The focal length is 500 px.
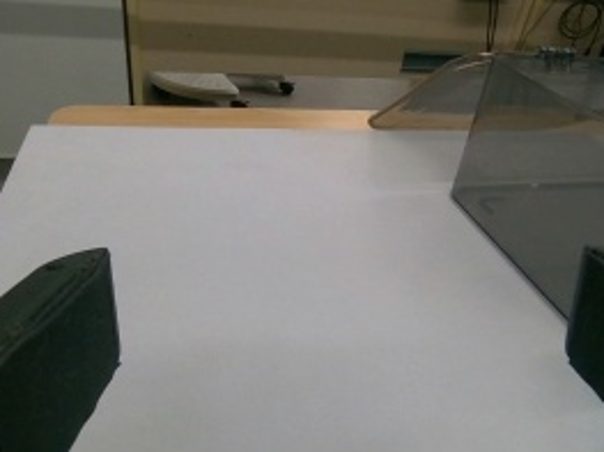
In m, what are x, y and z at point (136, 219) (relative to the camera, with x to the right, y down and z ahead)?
(-0.097, -0.004, 0.289)

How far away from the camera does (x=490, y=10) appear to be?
4.926ft

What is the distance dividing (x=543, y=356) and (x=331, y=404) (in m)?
0.110

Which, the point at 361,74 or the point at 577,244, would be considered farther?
the point at 361,74

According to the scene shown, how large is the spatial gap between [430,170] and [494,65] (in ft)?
0.335

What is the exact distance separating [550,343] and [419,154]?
203mm

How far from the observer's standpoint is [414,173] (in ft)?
1.255

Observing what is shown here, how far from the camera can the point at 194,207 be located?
30.6cm

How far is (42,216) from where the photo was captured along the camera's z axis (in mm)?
279

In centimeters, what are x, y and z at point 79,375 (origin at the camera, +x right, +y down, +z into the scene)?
(-3.5, 2.3, 7.7)

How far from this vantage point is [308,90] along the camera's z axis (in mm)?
2273

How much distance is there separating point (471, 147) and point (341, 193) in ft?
0.295

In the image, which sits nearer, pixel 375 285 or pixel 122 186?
pixel 375 285

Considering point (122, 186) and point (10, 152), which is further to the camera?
point (10, 152)

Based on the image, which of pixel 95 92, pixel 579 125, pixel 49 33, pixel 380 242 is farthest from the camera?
pixel 95 92

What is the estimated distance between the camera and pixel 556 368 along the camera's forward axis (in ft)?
0.769

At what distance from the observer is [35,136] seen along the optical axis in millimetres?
357

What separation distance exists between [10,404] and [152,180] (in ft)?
0.918

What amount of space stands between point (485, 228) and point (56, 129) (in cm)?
31.4

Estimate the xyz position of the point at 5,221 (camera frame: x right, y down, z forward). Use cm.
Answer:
(-16.5, -0.2, 27.1)

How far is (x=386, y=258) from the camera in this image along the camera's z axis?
28.8 cm

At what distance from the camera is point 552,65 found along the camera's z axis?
0.334 metres

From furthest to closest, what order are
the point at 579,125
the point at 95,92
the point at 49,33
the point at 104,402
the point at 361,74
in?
the point at 361,74 > the point at 95,92 > the point at 49,33 > the point at 579,125 > the point at 104,402
